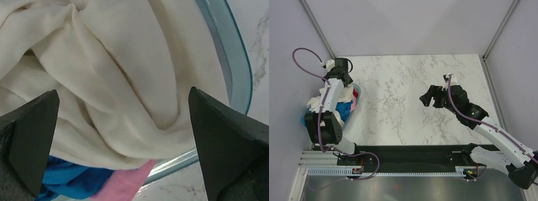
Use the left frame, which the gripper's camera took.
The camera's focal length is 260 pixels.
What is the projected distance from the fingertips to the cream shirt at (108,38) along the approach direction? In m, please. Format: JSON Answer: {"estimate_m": 0.042}
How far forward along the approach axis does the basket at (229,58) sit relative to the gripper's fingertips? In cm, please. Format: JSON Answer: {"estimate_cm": 6.7}
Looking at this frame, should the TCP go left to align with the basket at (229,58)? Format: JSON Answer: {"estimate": false}
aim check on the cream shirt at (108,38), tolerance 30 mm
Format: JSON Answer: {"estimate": true}
